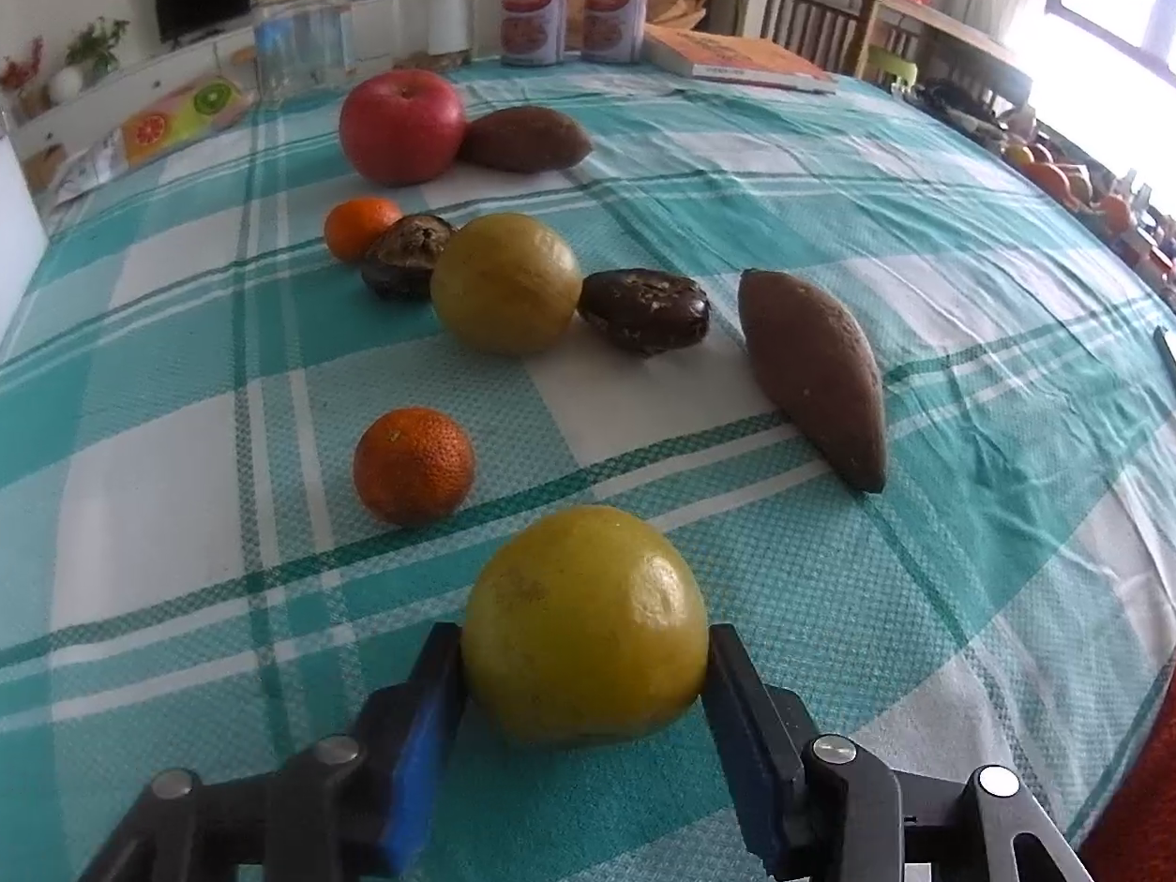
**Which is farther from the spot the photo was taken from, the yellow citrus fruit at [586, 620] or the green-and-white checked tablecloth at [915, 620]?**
green-and-white checked tablecloth

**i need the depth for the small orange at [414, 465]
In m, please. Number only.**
0.137

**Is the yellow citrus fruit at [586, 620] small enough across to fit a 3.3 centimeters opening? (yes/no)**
No.

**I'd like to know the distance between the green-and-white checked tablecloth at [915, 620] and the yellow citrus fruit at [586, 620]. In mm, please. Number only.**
106

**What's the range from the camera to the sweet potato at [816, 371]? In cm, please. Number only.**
16.6

